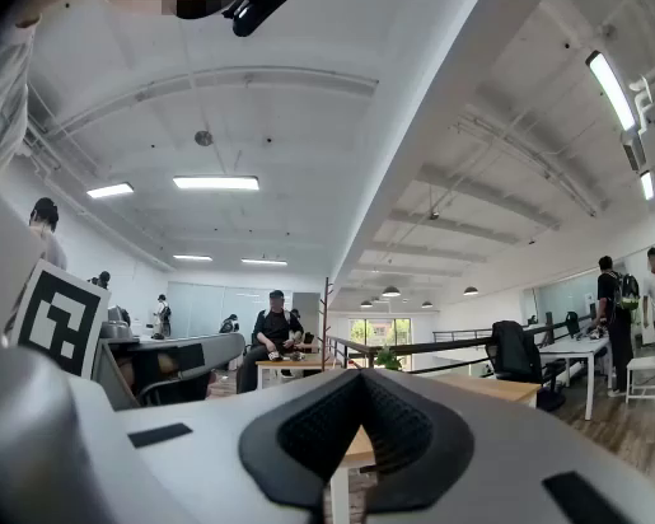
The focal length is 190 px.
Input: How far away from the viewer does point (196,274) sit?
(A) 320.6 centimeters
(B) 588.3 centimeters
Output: B
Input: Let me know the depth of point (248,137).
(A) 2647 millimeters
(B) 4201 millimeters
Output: A
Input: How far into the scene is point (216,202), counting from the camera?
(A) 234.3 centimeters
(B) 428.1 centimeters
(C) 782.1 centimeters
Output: B
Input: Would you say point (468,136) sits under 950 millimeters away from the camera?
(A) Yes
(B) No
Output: B
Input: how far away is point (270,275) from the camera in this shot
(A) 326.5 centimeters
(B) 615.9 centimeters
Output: B
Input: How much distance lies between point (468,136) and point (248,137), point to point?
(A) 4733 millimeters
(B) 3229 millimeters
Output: B
